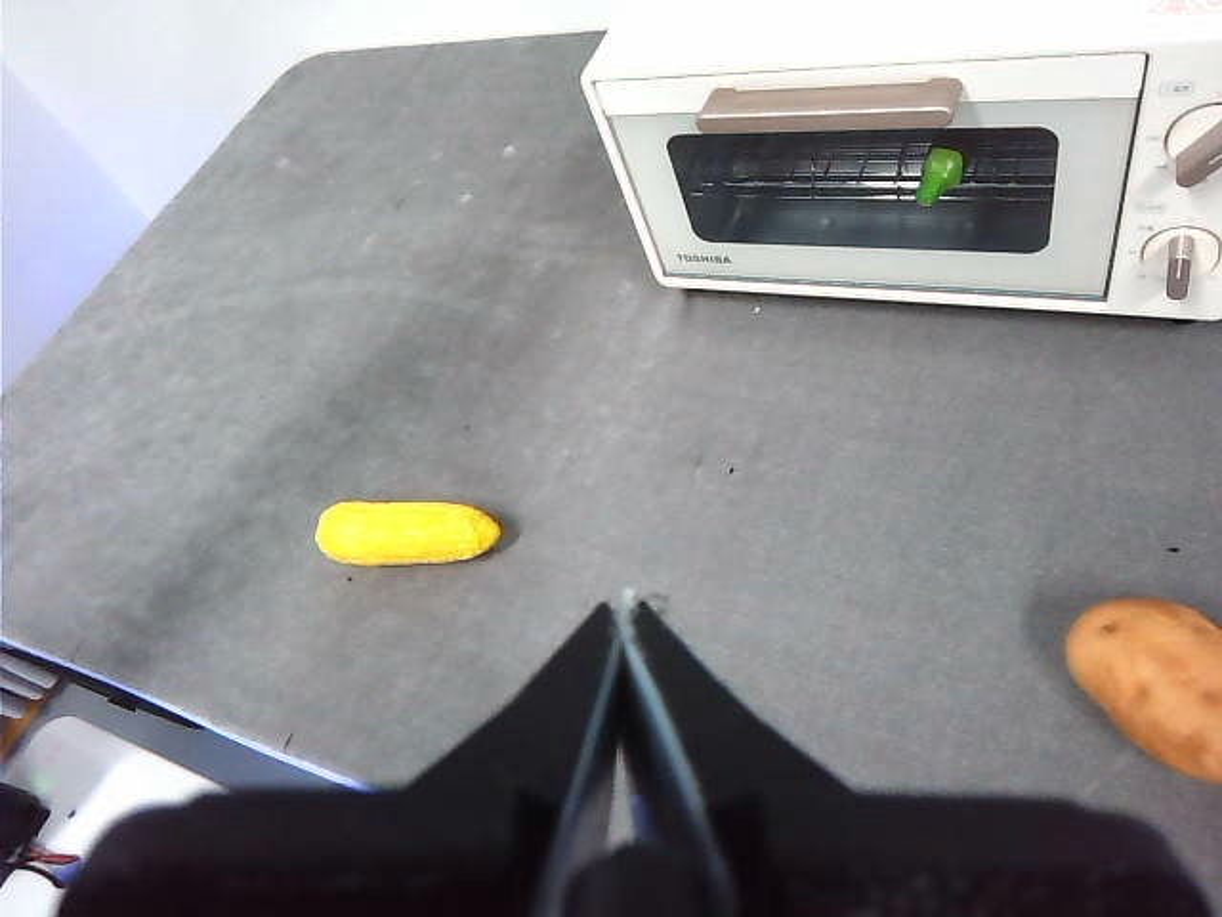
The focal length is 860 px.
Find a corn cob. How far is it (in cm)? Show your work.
Pixel: (405, 533)
Edge pixels: (314, 533), (505, 533)
Size in the image = 505 − 314 = 191 px
Actual size ≈ 13.4 cm
Distance = focal length × actual size ÷ size in the image = 860 × 13.4 ÷ 191 = 60.3 cm
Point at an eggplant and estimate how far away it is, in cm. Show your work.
Pixel: (938, 178)
Edge pixels: (934, 203), (949, 148)
Size in the image = √((949 − 934)² + (203 − 148)²) = 57 px
Actual size ≈ 3.1 cm
Distance = focal length × actual size ÷ size in the image = 860 × 3.1 ÷ 57 = 46.8 cm
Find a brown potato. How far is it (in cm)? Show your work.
Pixel: (1150, 681)
Edge pixels: (1142, 598), (1142, 749)
Size in the image = 749 − 598 = 151 px
Actual size ≈ 6.6 cm
Distance = focal length × actual size ÷ size in the image = 860 × 6.6 ÷ 151 = 37.6 cm
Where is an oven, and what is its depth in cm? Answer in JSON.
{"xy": [896, 268], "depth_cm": 54.8}
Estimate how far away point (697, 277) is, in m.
0.621
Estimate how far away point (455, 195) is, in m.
0.828
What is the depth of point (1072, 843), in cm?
5.5
